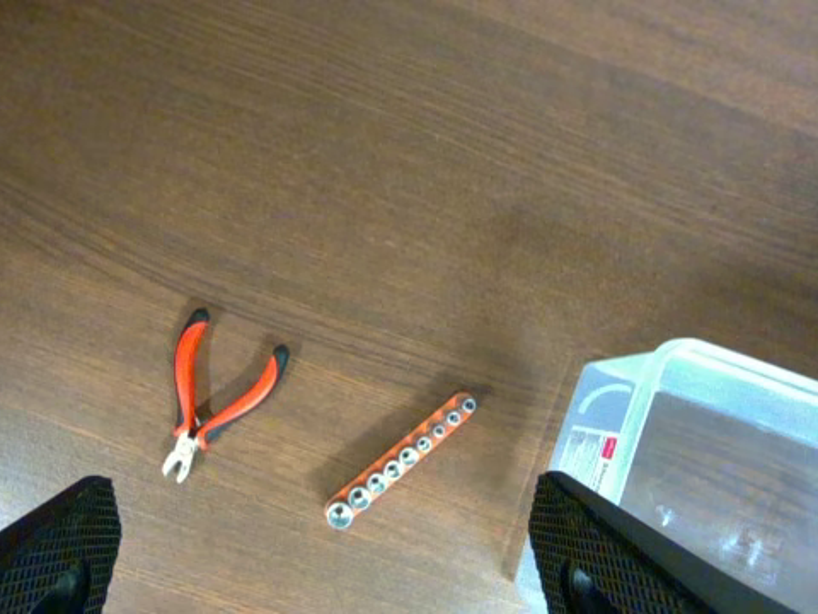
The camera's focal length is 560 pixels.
**How far forward must the end effector still travel before its fingertips draw even with the container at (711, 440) in centimetres? Number only.**
22.7

**Where along the depth axis is the pliers, counting from the camera in centimetres? Number only.**
35.5

**How far ahead of the fingertips is the orange socket rail, measured along the gripper's pointing direction in centimetres? Number only.**
21.4

